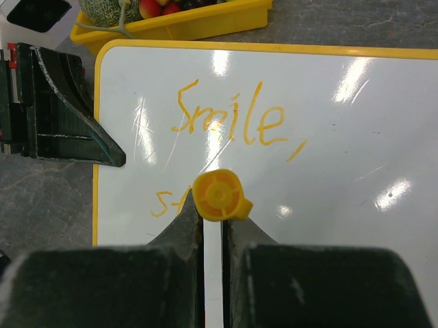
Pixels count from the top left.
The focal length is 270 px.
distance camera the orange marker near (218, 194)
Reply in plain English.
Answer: The orange marker near (218, 194) lies at roughly 92 mm from the camera.
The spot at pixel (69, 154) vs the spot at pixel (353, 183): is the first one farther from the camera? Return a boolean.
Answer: true
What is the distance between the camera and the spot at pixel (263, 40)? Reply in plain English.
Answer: The z-distance from the camera to the spot at pixel (263, 40) is 459 mm.
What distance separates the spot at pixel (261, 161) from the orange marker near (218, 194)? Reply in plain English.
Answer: The distance of the spot at pixel (261, 161) from the orange marker near (218, 194) is about 116 mm.
